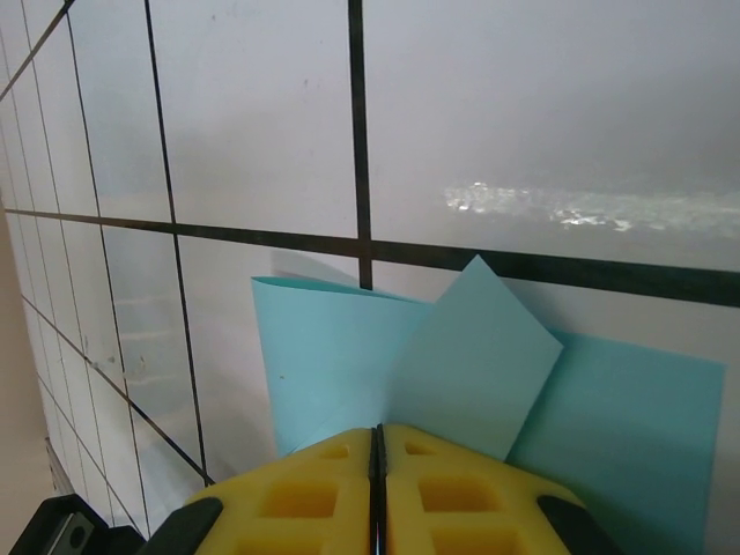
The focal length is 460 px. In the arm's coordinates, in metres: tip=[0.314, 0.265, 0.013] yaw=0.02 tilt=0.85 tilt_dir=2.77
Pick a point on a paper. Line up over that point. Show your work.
Paper: pixel (474, 367)
Where the gripper would land: (395, 442)
Error right in the image ≈ 0.019 m
Error up in the image ≈ 0.022 m
Image right, in the arm's axes = (cos(yaw), sin(yaw)) = (cos(0.02), sin(0.02)) = (1.000, 0.020)
Image up, in the arm's axes = (-sin(yaw), cos(yaw)) = (-0.020, 1.000)
Move = error right × image right + error up × image up = 0.019 × (1.000, 0.020) + 0.022 × (-0.020, 1.000) = (0.019, 0.022) m
Goal = tip + move = (0.314, 0.265) + (0.019, 0.022) = (0.333, 0.287) m
Distance to move = √(0.019² + 0.022²) = 0.029 m
Already lined up (within 0.02 m)? 0.029 ≥ 0.02, so no
